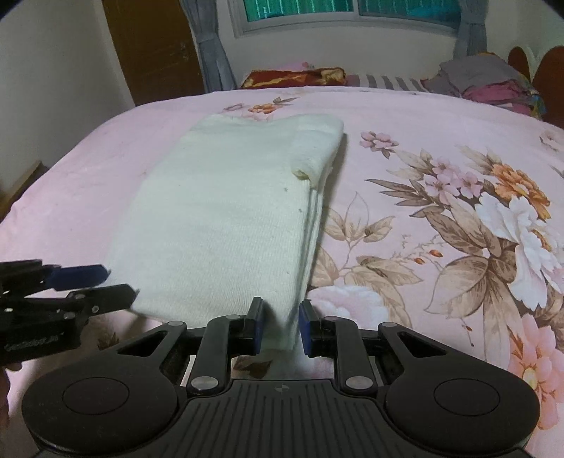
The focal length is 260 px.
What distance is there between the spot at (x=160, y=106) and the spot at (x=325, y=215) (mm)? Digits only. 575
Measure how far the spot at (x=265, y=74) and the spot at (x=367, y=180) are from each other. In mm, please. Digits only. 1422
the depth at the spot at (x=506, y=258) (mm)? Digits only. 152
